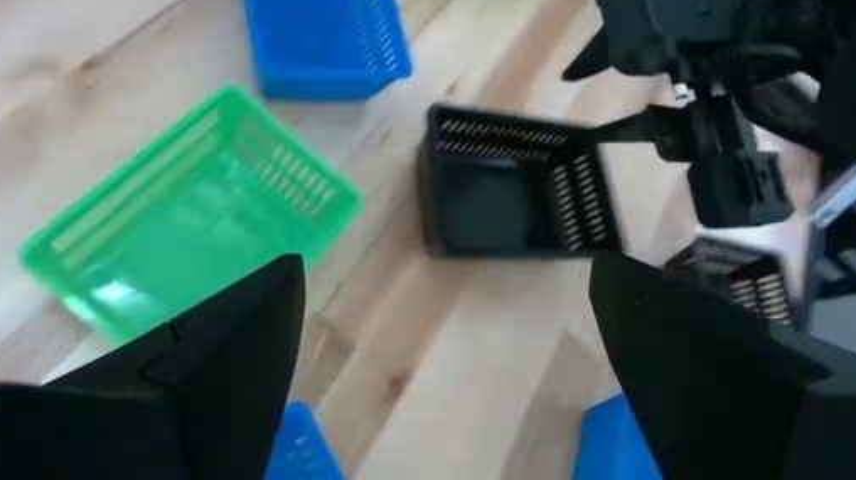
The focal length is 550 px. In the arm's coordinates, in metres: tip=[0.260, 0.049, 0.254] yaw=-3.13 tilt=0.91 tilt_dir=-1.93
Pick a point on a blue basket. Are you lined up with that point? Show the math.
Blue basket: at (322, 17)
Spot straight below the gripper: (230, 399)
Error right in the picture ≈ 0.034 m
Error up in the picture ≈ 0.304 m
Picture right, in the arm's axes = (cos(yaw), sin(yaw)) = (cos(-3.13), sin(-3.13)) = (-1.000, -0.012)
Picture up, in the arm's axes = (-sin(yaw), cos(yaw)) = (0.012, -1.000)
Move = error right × picture right + error up × picture up = 0.034 × (-1.000, -0.012) + 0.304 × (0.012, -1.000) = (-0.030, -0.304) m
Target = tip + move = (0.260, 0.049) + (-0.030, -0.304) = (0.230, -0.255) m
Length of the move = √((-0.030)² + (-0.304)²) = 0.305 m
Lined up (within 0.02 m)? 0.305 ≥ 0.02, so no
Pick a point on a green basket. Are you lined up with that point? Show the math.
Green basket: at (226, 199)
Spot straight below the gripper: (230, 399)
Error right in the picture ≈ -0.021 m
Error up in the picture ≈ 0.125 m
Picture right, in the arm's axes = (cos(yaw), sin(yaw)) = (cos(-3.13), sin(-3.13)) = (-1.000, -0.012)
Picture up, in the arm's axes = (-sin(yaw), cos(yaw)) = (0.012, -1.000)
Move = error right × picture right + error up × picture up = -0.021 × (-1.000, -0.012) + 0.125 × (0.012, -1.000) = (0.023, -0.125) m
Target = tip + move = (0.260, 0.049) + (0.023, -0.125) = (0.283, -0.076) m
Length of the move = √(0.023² + (-0.125)²) = 0.127 m
Lined up (within 0.02 m)? 0.127 ≥ 0.02, so no
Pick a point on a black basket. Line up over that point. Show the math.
Black basket: at (514, 187)
Spot straight below the gripper: (230, 399)
Error right in the picture ≈ 0.217 m
Error up in the picture ≈ 0.180 m
Picture right, in the arm's axes = (cos(yaw), sin(yaw)) = (cos(-3.13), sin(-3.13)) = (-1.000, -0.012)
Picture up, in the arm's axes = (-sin(yaw), cos(yaw)) = (0.012, -1.000)
Move = error right × picture right + error up × picture up = 0.217 × (-1.000, -0.012) + 0.180 × (0.012, -1.000) = (-0.215, -0.183) m
Target = tip + move = (0.260, 0.049) + (-0.215, -0.183) = (0.045, -0.134) m
Length of the move = √((-0.215)² + (-0.183)²) = 0.282 m
Lined up before the move (within 0.02 m)? 0.282 ≥ 0.02, so no
